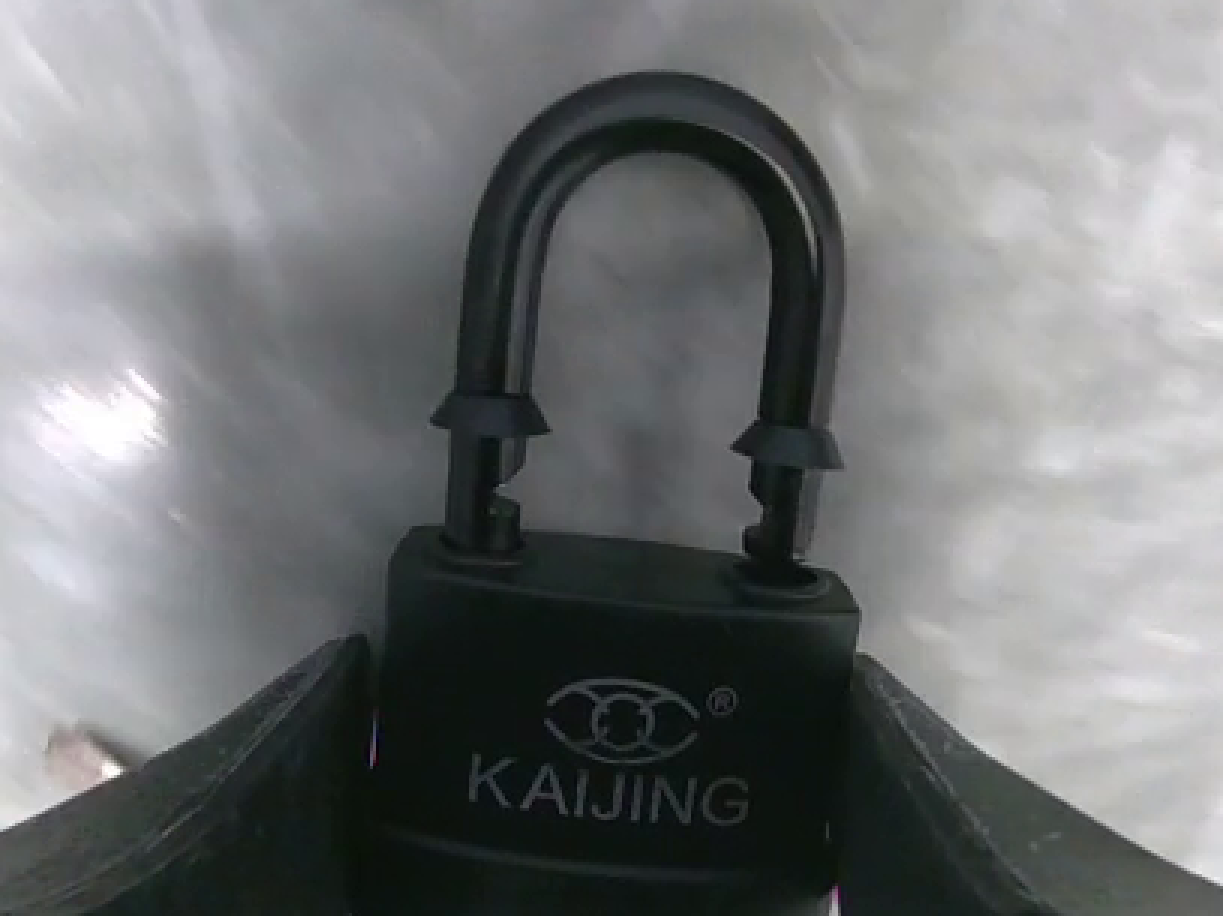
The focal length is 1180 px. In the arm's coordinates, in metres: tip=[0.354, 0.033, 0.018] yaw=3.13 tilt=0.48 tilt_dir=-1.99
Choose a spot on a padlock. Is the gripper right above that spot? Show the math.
Padlock: at (596, 788)
Where the gripper would land: (610, 672)
Gap right in the picture ≈ -0.005 m
Gap up in the picture ≈ -0.002 m
Picture right, in the arm's axes = (cos(yaw), sin(yaw)) = (cos(3.13), sin(3.13)) = (-1.000, 0.012)
Picture up, in the arm's axes = (-sin(yaw), cos(yaw)) = (-0.012, -1.000)
Move = gap right × picture right + gap up × picture up = -0.005 × (-1.000, 0.012) + (-0.002) × (-0.012, -1.000) = (0.005, 0.002) m
Goal = tip + move = (0.354, 0.033) + (0.005, 0.002) = (0.359, 0.035) m
Length of the move = √(0.005² + 0.002²) = 0.005 m
Lined up (within 0.02 m)? 0.005 < 0.02, so yes
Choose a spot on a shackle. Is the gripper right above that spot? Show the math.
Shackle: at (656, 112)
Where the gripper would land: (610, 672)
Gap right in the picture ≈ 0.005 m
Gap up in the picture ≈ 0.067 m
Picture right, in the arm's axes = (cos(yaw), sin(yaw)) = (cos(3.13), sin(3.13)) = (-1.000, 0.012)
Picture up, in the arm's axes = (-sin(yaw), cos(yaw)) = (-0.012, -1.000)
Move = gap right × picture right + gap up × picture up = 0.005 × (-1.000, 0.012) + 0.067 × (-0.012, -1.000) = (-0.006, -0.067) m
Goal = tip + move = (0.354, 0.033) + (-0.006, -0.067) = (0.348, -0.034) m
Length of the move = √((-0.006)² + (-0.067)²) = 0.067 m
Lined up (within 0.02 m)? 0.067 ≥ 0.02, so no
